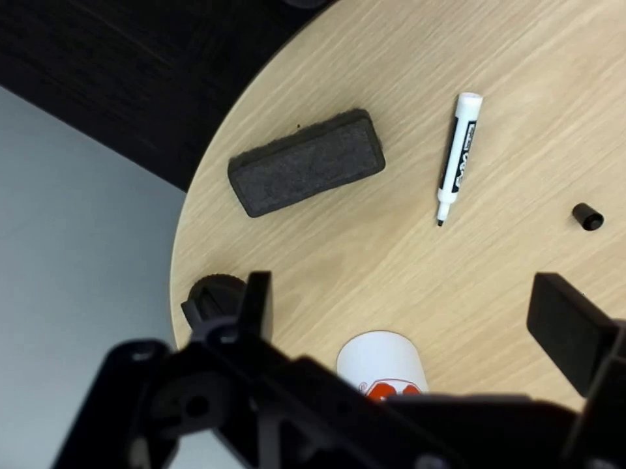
How far away from the viewer does the surface at (x=93, y=369) sit?
634 mm.
depth from camera for the surface at (x=523, y=139)
406 mm.
distance from the surface at (x=608, y=255) to the surface at (x=244, y=170)?
357 mm.
For this image, determine the depth of the surface at (x=595, y=208).
439 mm.
how far between the surface at (x=523, y=139) and the surface at (x=93, y=369)
583 mm.
I'd like to know the distance between the surface at (x=595, y=208) and the surface at (x=611, y=251).
56 mm.
Is the surface at (x=244, y=170) more remote from the camera than the surface at (x=608, y=255)? (yes/no)
No.
